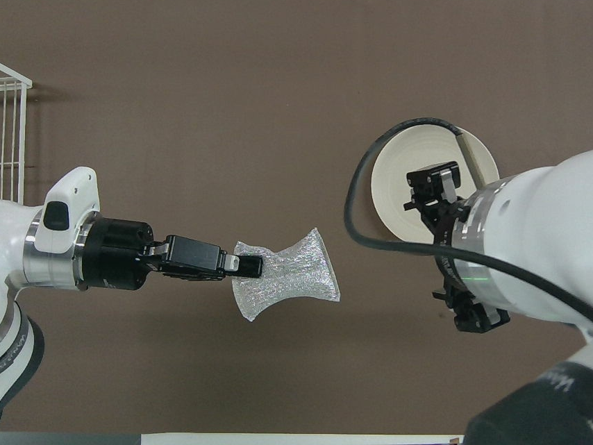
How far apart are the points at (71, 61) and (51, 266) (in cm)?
56.9
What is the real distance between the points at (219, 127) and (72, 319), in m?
0.42
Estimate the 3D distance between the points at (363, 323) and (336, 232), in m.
0.17
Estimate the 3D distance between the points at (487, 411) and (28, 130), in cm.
95.0
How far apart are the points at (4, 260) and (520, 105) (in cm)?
80.4
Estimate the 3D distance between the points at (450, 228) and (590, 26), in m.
0.75
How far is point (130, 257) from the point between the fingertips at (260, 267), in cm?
13.5
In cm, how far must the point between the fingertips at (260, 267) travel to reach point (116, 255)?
14.8
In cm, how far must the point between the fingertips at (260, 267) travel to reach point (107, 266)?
15.5
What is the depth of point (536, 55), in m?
0.89
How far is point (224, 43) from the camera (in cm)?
88.9
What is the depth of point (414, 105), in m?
0.88
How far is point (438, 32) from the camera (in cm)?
89.1
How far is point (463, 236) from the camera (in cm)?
29.6
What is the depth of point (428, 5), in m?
0.89
